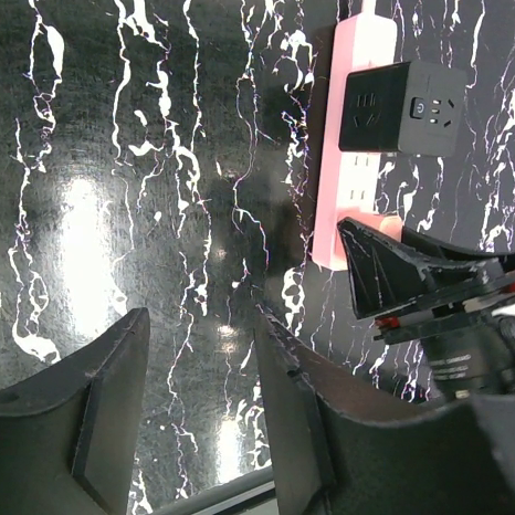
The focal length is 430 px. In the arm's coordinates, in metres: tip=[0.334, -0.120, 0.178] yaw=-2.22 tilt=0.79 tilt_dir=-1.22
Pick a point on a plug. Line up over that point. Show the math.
Plug: at (401, 106)
Where the gripper would land: (86, 243)
Offset right in the image ~ 0.189 m
Offset up in the image ~ 0.093 m
Image right, in the arm's axes = (cos(yaw), sin(yaw)) = (cos(-2.22), sin(-2.22)) = (-0.605, -0.797)
Image up, in the arm's axes = (-sin(yaw), cos(yaw)) = (0.797, -0.605)
Move = offset right * image right + offset up * image up = 0.189 * (-0.605, -0.797) + 0.093 * (0.797, -0.605) = (-0.040, -0.207) m
Target = tip + move = (0.334, -0.120) + (-0.040, -0.207) = (0.294, -0.327) m
Length of the move = sqrt((-0.040)**2 + (-0.207)**2) = 0.211 m
Lined up already (within 0.02 m)? 0.211 >= 0.02, so no
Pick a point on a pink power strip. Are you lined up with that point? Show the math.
Pink power strip: at (365, 39)
Where the gripper would land: (86, 243)
Offset right in the image ~ 0.209 m
Offset up in the image ~ 0.150 m
Image right, in the arm's axes = (cos(yaw), sin(yaw)) = (cos(-2.22), sin(-2.22)) = (-0.605, -0.797)
Image up, in the arm's axes = (-sin(yaw), cos(yaw)) = (0.797, -0.605)
Move = offset right * image right + offset up * image up = 0.209 * (-0.605, -0.797) + 0.150 * (0.797, -0.605) = (-0.007, -0.257) m
Target = tip + move = (0.334, -0.120) + (-0.007, -0.257) = (0.327, -0.377) m
Length of the move = sqrt((-0.007)**2 + (-0.257)**2) = 0.257 m
Lined up (within 0.02 m)? 0.257 >= 0.02, so no
